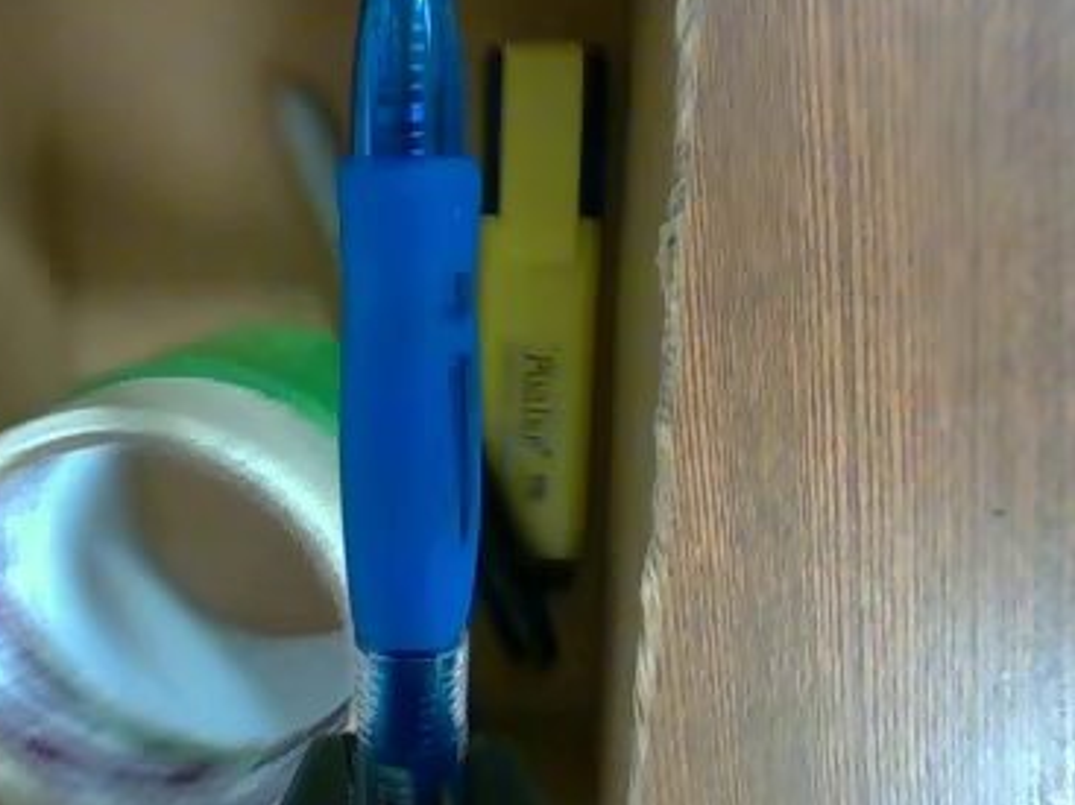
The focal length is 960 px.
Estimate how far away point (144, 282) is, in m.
0.223
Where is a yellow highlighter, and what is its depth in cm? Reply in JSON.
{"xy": [546, 174], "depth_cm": 19.1}
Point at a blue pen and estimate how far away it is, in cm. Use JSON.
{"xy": [408, 171], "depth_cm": 7.0}
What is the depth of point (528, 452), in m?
0.208
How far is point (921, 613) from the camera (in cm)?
22.2
